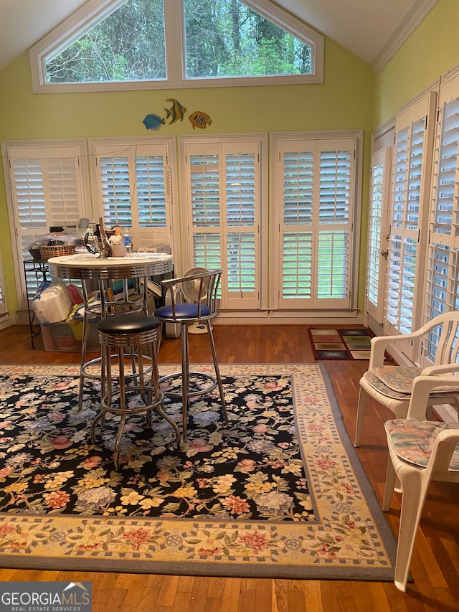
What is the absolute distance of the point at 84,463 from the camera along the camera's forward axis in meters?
2.39

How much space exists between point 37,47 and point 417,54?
12.6ft

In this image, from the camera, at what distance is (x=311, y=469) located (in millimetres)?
2301

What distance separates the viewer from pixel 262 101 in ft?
15.7

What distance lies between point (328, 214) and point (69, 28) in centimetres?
337

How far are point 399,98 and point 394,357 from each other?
2161 millimetres

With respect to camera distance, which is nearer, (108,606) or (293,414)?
(108,606)

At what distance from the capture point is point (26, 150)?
16.5 ft

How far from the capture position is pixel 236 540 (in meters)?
1.81

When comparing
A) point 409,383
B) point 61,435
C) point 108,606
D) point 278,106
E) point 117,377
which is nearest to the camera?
point 108,606

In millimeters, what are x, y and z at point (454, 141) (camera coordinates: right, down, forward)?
(1294, -945, 2619)

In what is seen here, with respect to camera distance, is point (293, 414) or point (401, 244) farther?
point (401, 244)

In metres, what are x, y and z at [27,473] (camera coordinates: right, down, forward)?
(-1.02, 0.85, 2.30)

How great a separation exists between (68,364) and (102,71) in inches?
125

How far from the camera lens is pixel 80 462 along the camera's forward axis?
7.86ft

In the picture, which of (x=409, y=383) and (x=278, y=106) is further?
(x=278, y=106)

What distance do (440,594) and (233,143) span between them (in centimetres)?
434

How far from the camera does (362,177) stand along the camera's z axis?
191 inches

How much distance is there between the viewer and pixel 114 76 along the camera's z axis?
4.88 metres

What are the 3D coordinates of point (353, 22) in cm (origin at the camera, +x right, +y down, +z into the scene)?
(108, -245, 394)

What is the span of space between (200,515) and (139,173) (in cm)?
392

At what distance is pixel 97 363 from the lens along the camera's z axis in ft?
12.7

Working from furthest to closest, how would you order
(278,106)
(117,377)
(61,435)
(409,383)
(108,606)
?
(278,106) → (117,377) → (61,435) → (409,383) → (108,606)
